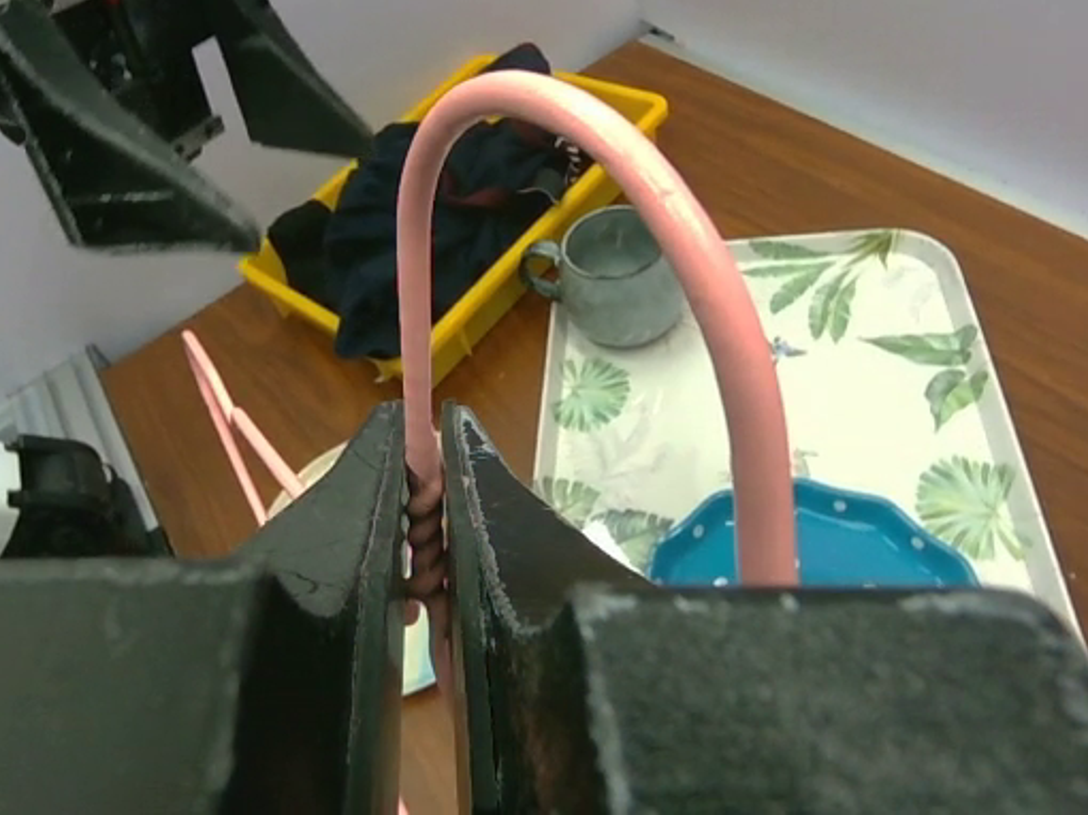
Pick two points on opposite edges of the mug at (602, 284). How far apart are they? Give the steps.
Physical size: about 10.4 cm
Endpoints: (571, 227), (636, 345)
Apparent size = sqrt((636 - 571)^2 + (345 - 227)^2) = 135 px
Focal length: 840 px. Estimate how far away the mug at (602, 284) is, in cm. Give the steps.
Depth = focal length * physical size / apparent size = 840 * 10.4 / 135 = 64.7 cm
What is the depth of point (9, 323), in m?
0.80
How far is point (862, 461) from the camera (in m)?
0.56
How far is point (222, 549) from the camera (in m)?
0.66
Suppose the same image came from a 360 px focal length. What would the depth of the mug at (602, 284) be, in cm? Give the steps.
Depth = focal length * physical size / apparent size = 360 * 10.4 / 135 = 27.7 cm
